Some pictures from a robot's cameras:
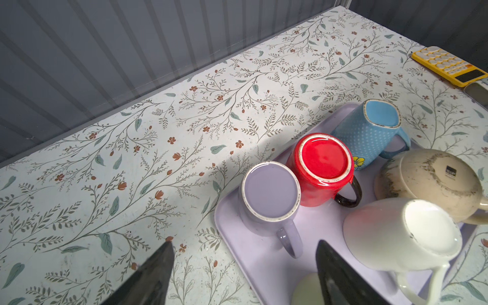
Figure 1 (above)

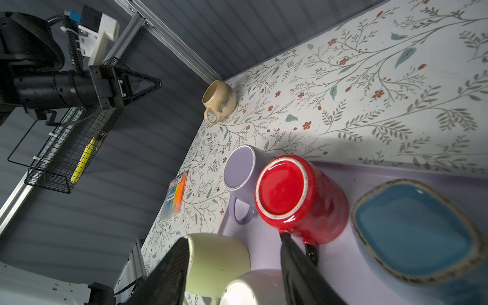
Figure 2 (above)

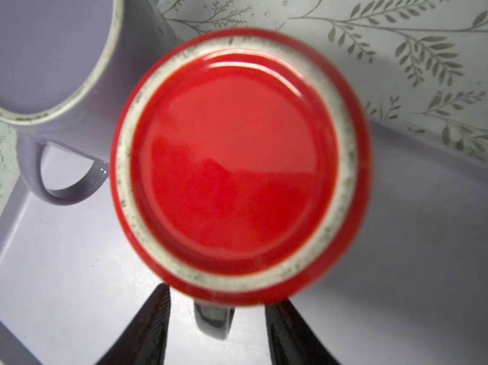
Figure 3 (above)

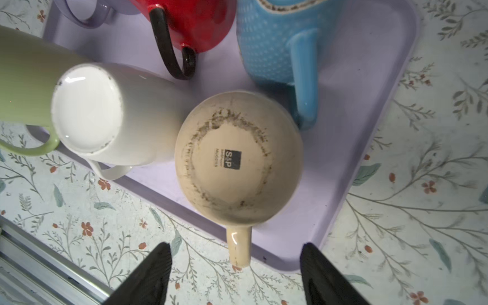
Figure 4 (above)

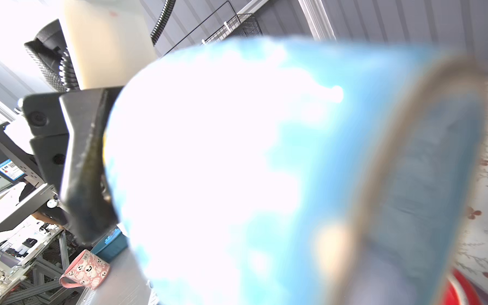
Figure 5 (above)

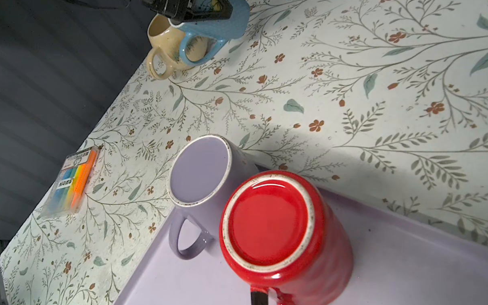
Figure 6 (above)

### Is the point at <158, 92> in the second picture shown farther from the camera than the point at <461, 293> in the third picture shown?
yes

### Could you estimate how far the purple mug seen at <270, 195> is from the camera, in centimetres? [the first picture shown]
21 cm

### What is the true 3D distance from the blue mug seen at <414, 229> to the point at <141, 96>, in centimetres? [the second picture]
39 cm

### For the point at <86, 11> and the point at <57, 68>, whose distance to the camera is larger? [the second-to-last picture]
the point at <57, 68>

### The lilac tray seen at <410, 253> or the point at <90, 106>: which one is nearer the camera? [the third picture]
the point at <90, 106>

